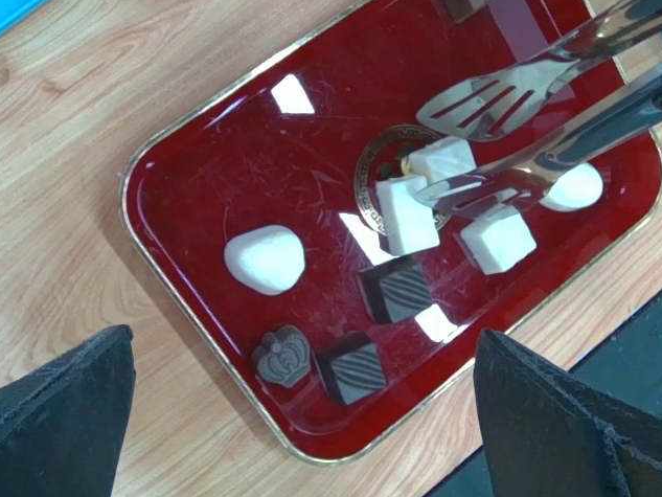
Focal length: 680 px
| camera-nearest of pixel <649, 2> and pixel <32, 64> | pixel <649, 2> |
| pixel <306, 112> depth value | 0.31 meters |
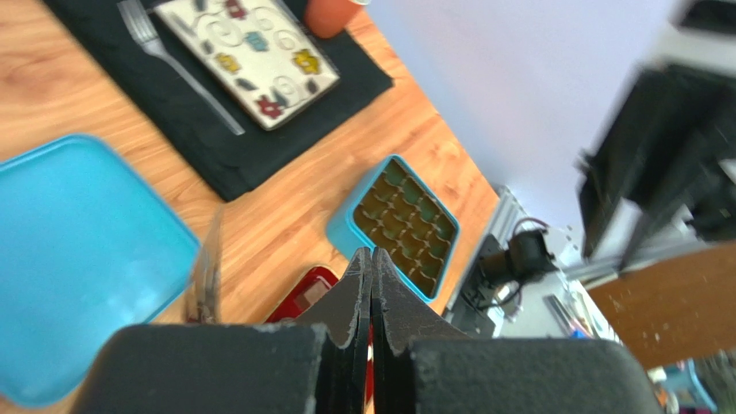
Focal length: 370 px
| camera-nearest of pixel <170, 288> and pixel <45, 301> | pixel <45, 301> |
| pixel <145, 108> depth value | 0.42 meters |
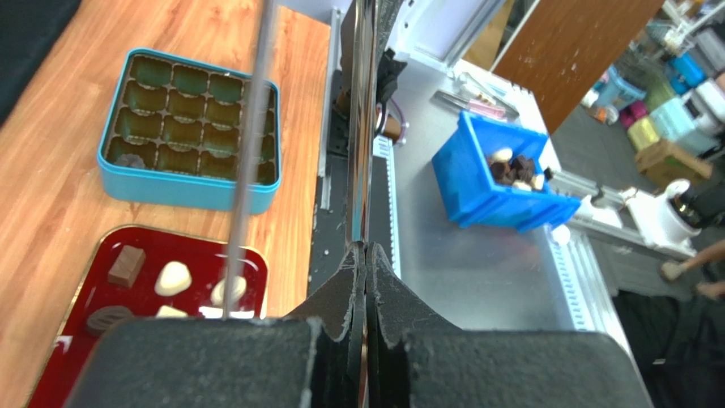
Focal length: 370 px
| camera-nearest of pixel <598, 109> and pixel <59, 320> | pixel <59, 320> |
| pixel <148, 207> depth value | 0.41 meters |
